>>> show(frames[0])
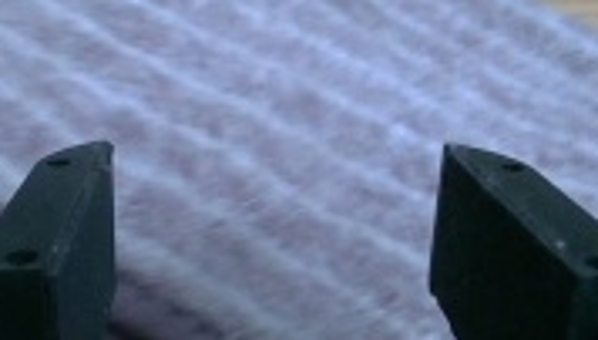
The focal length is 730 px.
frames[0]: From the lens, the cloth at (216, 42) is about 7 inches away.
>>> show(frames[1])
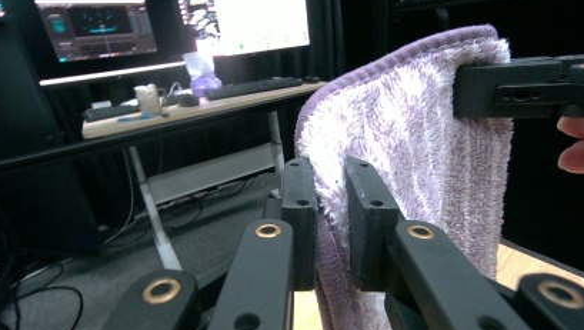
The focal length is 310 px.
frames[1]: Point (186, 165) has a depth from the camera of 78 inches.
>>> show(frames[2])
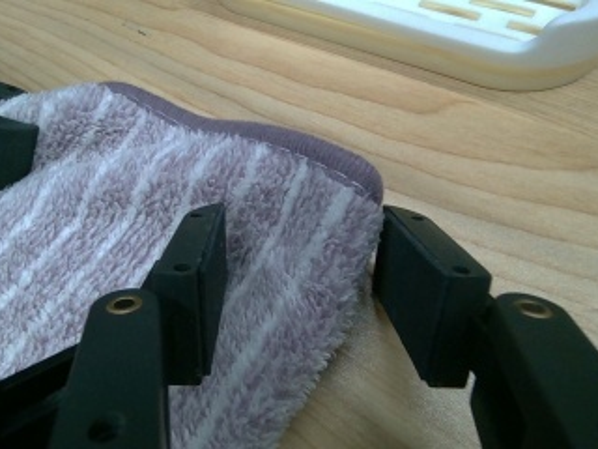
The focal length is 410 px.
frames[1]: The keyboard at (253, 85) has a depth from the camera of 57 inches.
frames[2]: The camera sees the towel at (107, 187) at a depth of 4 inches.
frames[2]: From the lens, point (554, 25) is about 5 inches away.
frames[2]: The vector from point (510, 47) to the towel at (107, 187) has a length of 5 inches.
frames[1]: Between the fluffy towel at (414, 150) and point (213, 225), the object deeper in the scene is point (213, 225).
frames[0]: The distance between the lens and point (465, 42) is 9 inches.
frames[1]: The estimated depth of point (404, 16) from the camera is 52 inches.
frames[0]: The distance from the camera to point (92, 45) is 6 inches.
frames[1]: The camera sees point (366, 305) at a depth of 4 inches.
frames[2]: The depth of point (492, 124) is 5 inches.
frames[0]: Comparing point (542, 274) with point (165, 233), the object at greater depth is point (165, 233).
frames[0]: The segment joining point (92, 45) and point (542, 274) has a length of 5 inches.
